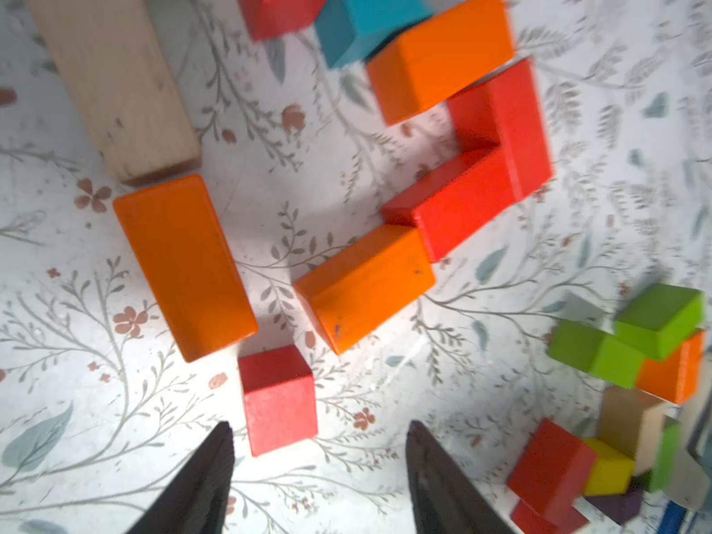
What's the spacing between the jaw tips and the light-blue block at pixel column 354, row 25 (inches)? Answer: 5.4
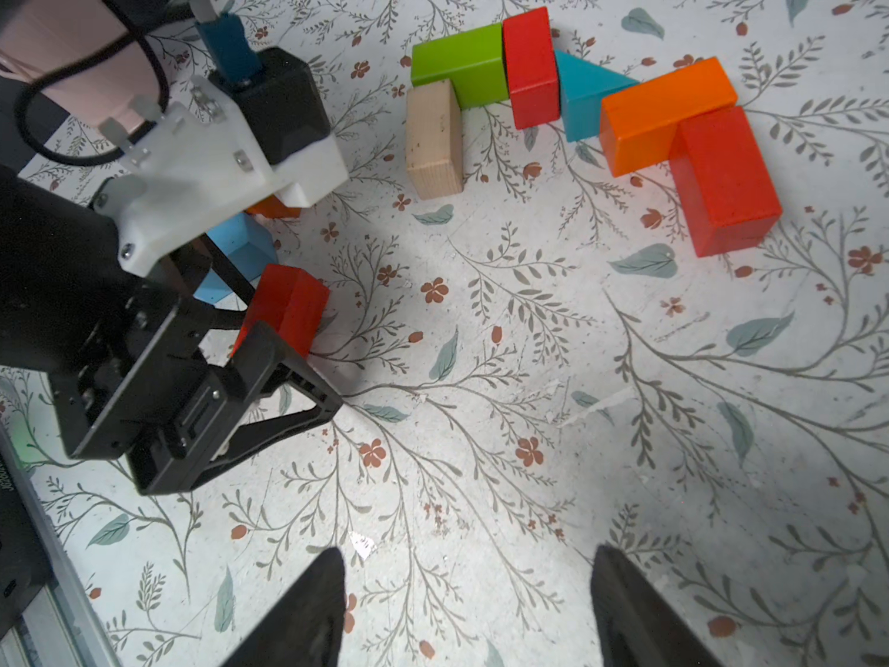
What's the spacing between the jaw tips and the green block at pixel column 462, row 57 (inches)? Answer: 10.6
